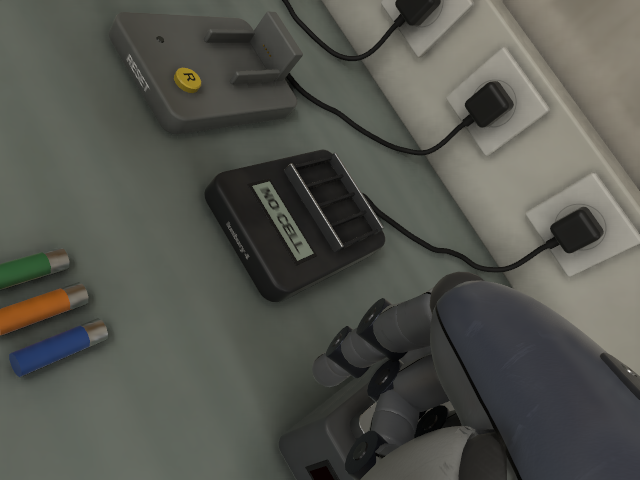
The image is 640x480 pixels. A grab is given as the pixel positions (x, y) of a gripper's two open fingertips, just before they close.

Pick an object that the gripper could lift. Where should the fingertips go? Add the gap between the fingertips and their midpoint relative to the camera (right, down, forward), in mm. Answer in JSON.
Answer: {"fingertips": [[44, 320], [73, 377]], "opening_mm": 37, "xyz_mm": [-148, 62, 303]}

